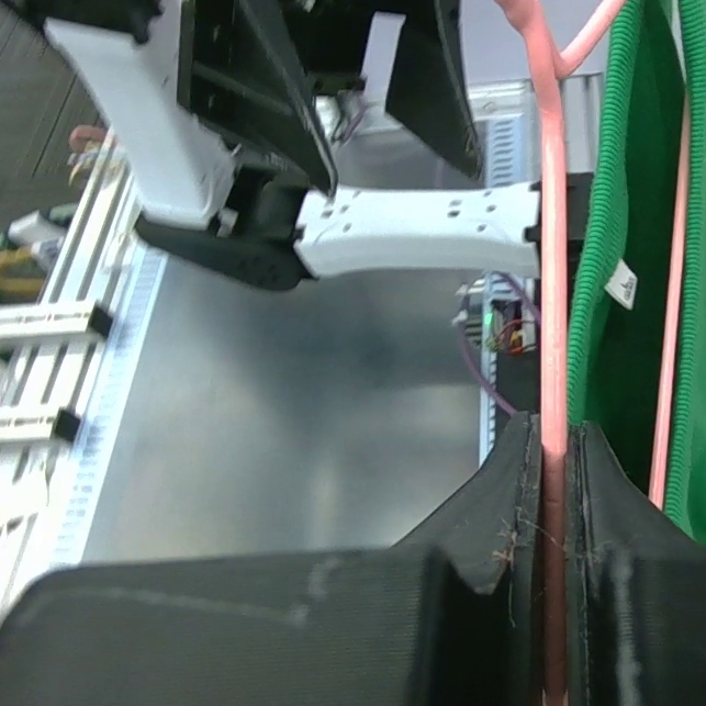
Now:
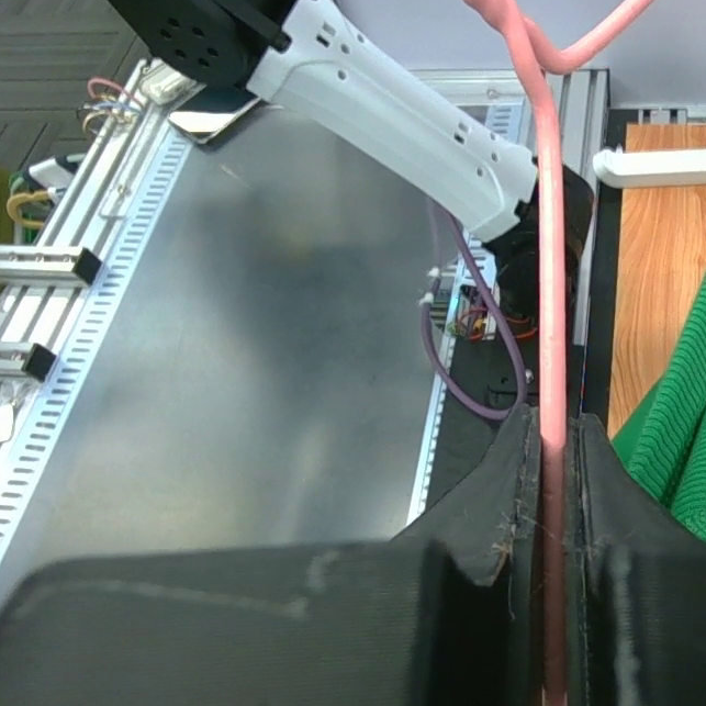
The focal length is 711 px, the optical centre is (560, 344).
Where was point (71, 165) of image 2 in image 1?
[57, 218]
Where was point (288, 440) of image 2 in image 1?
[341, 474]
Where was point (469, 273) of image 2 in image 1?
[504, 287]
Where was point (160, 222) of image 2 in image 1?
[168, 267]
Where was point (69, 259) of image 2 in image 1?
[82, 314]
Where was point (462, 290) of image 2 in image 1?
[494, 304]
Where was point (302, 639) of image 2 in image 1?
on the gripper
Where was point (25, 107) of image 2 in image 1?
out of view
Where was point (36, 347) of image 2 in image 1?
[61, 409]
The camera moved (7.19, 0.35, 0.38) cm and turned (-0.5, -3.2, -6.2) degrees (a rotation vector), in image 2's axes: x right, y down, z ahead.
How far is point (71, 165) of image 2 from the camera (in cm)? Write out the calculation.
Same point in image 1: (57, 218)
Lens distortion: too large to triangulate
Depth ≈ 89.3 cm
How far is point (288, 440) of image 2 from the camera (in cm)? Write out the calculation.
Same point in image 1: (341, 474)
Lens distortion: small
Without the rotation = (341, 474) rotated by (0.5, 3.2, 6.2) degrees = (372, 444)
Shift in x = 372 − 288 = 84 px
Pixels from centre = 372 − 560 = -188 px
Depth = (focal length × move right − pixels from centre × move ahead) ÷ shift = (711 × 7.19 − (-188) × 0.38) ÷ 84 = (5112.09 − (-71.44)) ÷ 84 = 5183.53 ÷ 84 = 61.7 cm
